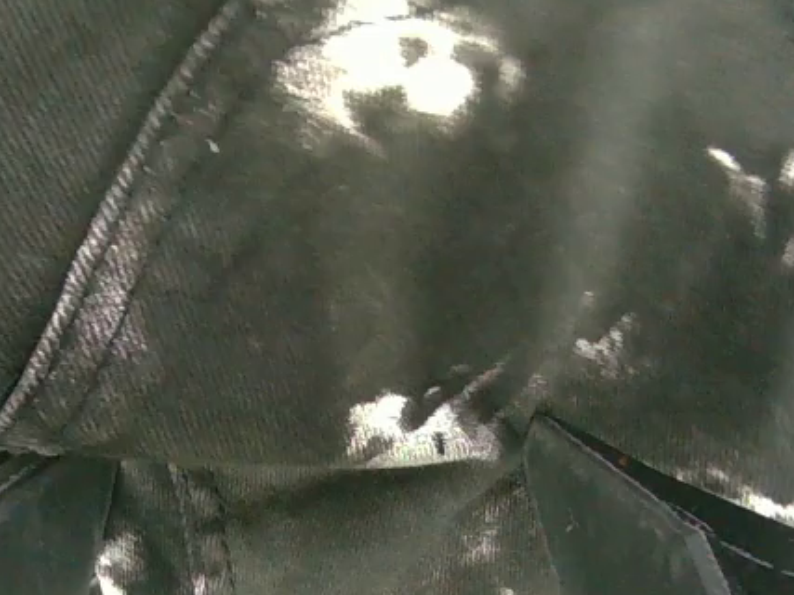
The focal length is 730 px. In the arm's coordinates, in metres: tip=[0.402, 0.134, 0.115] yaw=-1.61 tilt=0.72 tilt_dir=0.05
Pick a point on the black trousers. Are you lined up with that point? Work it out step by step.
Black trousers: at (339, 166)
Where the gripper would land, going straight down: (318, 437)
Offset right in the picture ~ 0.007 m
Offset up in the picture ~ 0.051 m
Picture right, in the arm's axes = (cos(yaw), sin(yaw)) = (cos(-1.61), sin(-1.61)) = (-0.039, -0.999)
Picture up, in the arm's axes = (-sin(yaw), cos(yaw)) = (0.999, -0.039)
Move = offset right * picture right + offset up * picture up = 0.007 * (-0.039, -0.999) + 0.051 * (0.999, -0.039) = (0.051, -0.009) m
Target = tip + move = (0.402, 0.134) + (0.051, -0.009) = (0.453, 0.125) m
Distance to move = sqrt(0.051**2 + (-0.009)**2) = 0.052 m
Lined up (within 0.02 m)? 0.052 >= 0.02, so no
